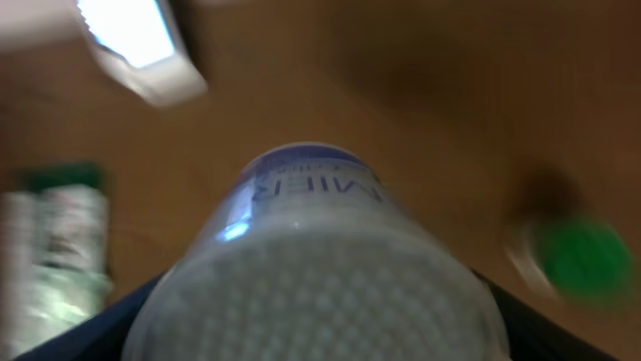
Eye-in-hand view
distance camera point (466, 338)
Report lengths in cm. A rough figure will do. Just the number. 7
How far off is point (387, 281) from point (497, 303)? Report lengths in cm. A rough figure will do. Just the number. 3
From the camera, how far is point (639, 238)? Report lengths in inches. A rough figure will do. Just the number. 13
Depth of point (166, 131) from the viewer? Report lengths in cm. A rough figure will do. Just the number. 40
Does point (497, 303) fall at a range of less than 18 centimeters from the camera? yep
